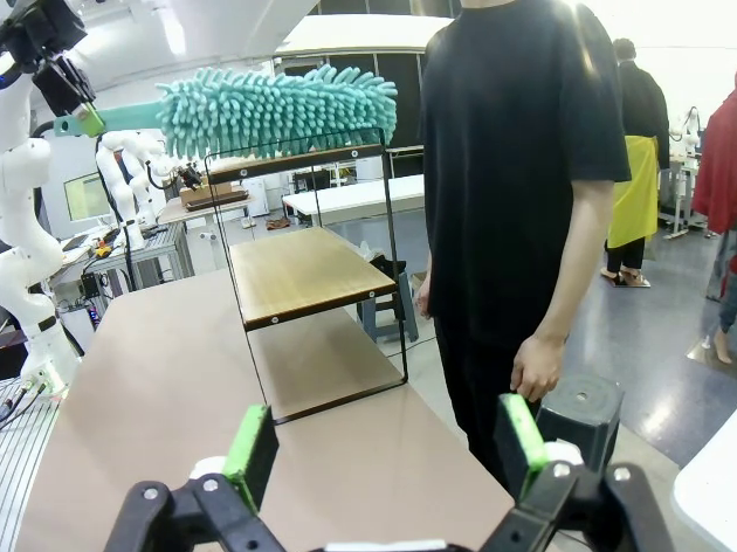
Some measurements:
**Is the point at (7,349) nearer to the point the photo was taken from than the point at (603,56)? Answer yes or no.**
no

**Give an estimate of the distance between the point at (373,57) and the point at (7,349).**
6.96 m

**What distance is the point at (105,248) from the camera at?**
2.20 m

**What's the z-distance of the point at (606,317) from the camera?**
2.17 m

**Any idea how far the point at (319,28) is from the point at (603,56)?**
6.37 m

**Tell me the distance from the viewpoint to the point at (319,28).**
5.69 m

**how far is it the point at (184,324) to the point at (105,248)**
1.79 m

**Say the depth of the point at (184,324).**
0.88 m

